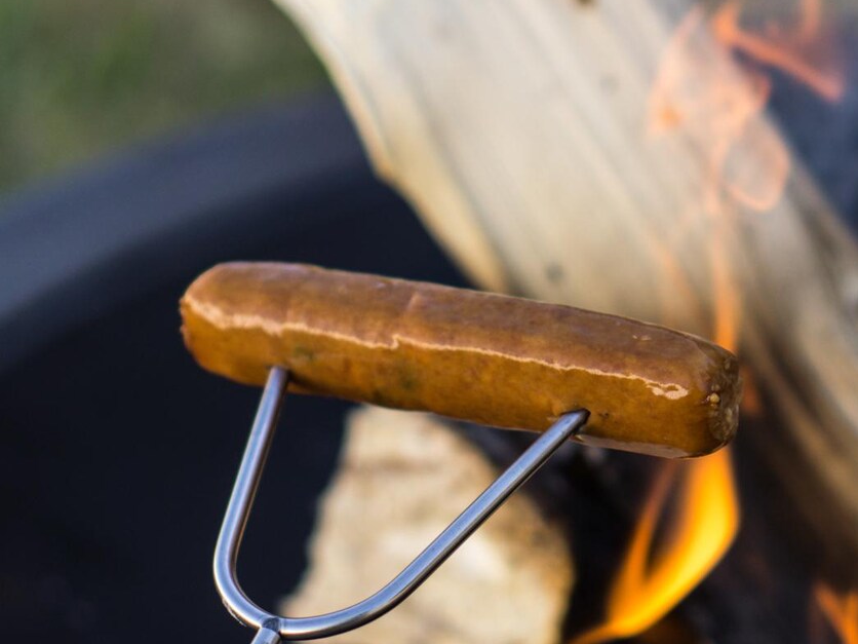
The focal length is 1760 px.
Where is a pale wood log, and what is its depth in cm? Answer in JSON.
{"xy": [469, 590], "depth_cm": 52.5}
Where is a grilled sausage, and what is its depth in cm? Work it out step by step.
Position in the image: (466, 356)
Edges: (180, 307), (737, 401)
Size in the image = sqrt((737 - 180)^2 + (401 - 307)^2) = 565 px
Physical size ≈ 13.1 cm
Depth = focal length * physical size / size in the image = 1760 * 13.1 / 565 = 40.8 cm
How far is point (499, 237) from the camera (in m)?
0.538
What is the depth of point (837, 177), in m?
0.698
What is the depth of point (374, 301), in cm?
41.9
